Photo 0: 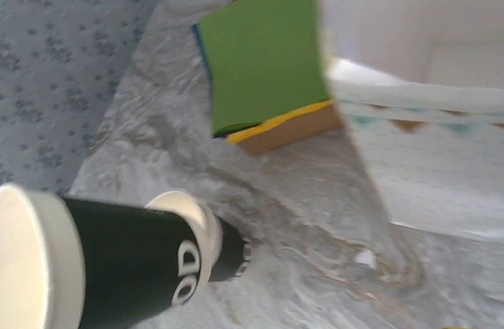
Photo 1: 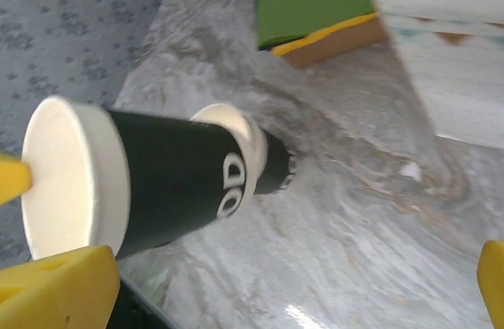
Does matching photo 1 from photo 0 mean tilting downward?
yes
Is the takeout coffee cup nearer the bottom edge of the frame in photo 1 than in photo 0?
no
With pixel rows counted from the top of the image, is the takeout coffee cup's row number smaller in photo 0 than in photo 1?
no
